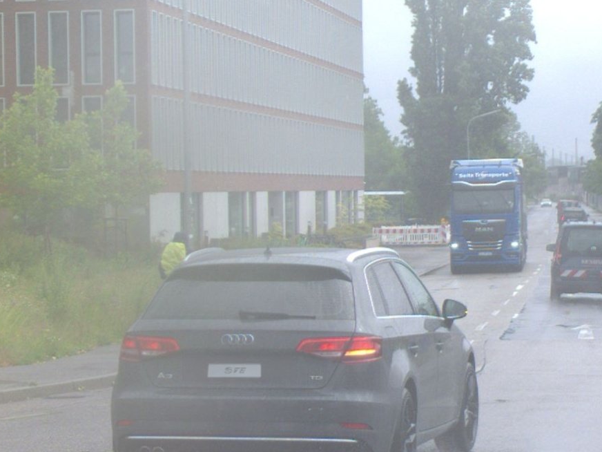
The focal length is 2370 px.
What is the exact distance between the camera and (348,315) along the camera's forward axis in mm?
13005

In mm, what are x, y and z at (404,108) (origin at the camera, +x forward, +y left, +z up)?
(8833, -383, 435)

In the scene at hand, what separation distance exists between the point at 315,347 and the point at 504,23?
4.42m

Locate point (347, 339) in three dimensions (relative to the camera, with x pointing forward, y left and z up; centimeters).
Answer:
(1306, -26, -62)

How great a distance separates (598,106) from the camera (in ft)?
28.7

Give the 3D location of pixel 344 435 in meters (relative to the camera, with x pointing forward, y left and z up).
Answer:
(12.88, -0.24, -1.13)

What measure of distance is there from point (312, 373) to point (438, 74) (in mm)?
4433

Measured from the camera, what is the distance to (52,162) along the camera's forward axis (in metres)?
66.7

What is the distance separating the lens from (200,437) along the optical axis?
1296 cm

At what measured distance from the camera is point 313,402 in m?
12.8

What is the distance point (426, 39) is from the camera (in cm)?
881

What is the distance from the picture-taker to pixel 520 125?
882 centimetres

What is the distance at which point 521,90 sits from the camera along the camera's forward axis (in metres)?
8.77

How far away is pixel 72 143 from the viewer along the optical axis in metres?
66.7
